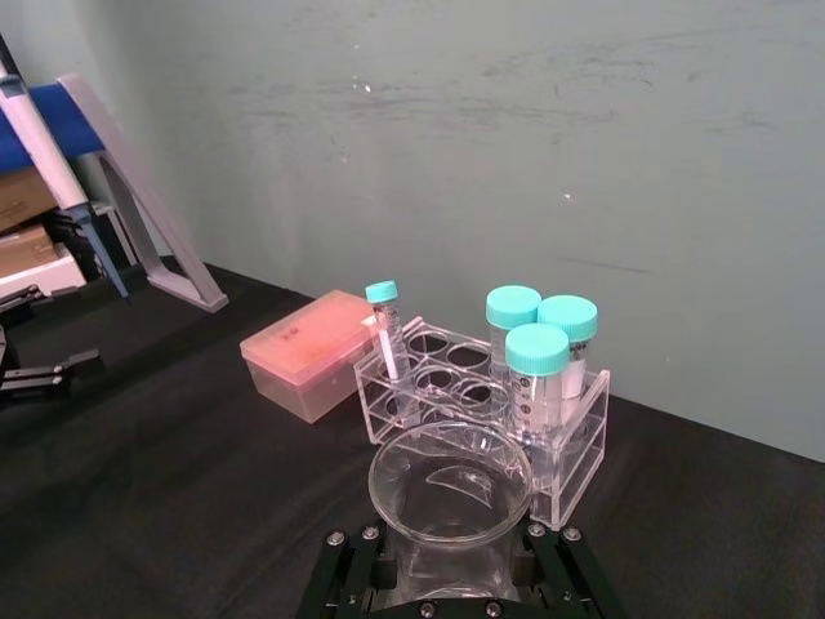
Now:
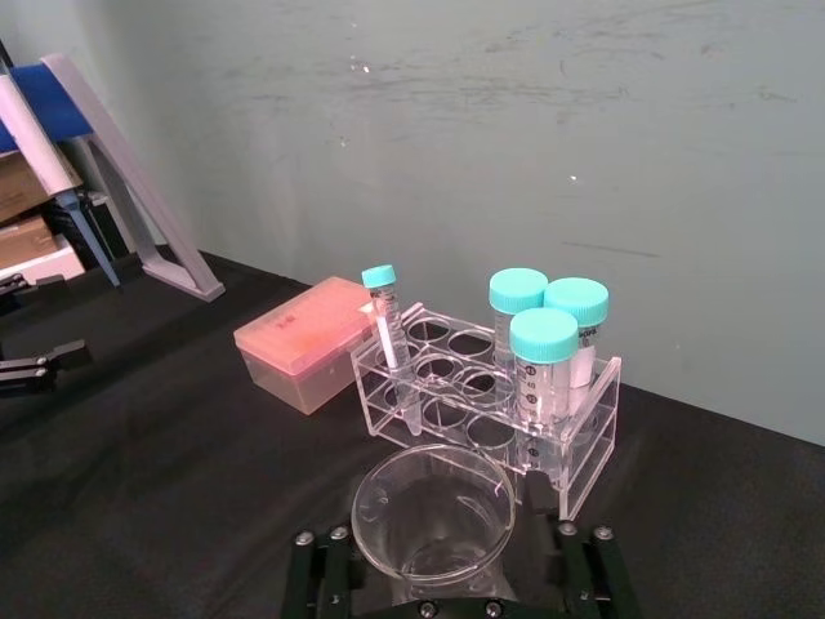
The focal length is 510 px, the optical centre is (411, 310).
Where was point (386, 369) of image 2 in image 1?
[387, 380]
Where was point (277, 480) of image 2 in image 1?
[282, 486]
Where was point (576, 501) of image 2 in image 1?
[568, 506]
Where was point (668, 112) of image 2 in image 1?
[657, 136]
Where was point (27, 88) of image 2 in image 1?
[44, 108]
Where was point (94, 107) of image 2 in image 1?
[107, 125]
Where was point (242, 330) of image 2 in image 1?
[248, 341]
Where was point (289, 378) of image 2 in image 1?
[293, 388]
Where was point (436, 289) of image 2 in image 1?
[434, 302]
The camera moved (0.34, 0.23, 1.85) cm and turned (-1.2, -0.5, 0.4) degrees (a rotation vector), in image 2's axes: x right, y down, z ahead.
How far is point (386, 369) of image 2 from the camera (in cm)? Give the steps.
In image 1: (387, 380)
Lens distortion: small
With the camera's turn undone = (387, 380) rotated by (1.2, 0.5, -0.4) degrees = (392, 369)
Disparity in x = 392 - 386 = 6 px, too small to triangulate
Estimated depth ≈ 34.6 cm
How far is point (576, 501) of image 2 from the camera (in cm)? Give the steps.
In image 1: (568, 506)
Lens distortion: small
With the camera's turn undone = (568, 506) rotated by (1.2, 0.5, -0.4) degrees = (573, 493)
Disparity in y = 493 - 501 = -8 px, too small to triangulate
Estimated depth ≈ 30.4 cm
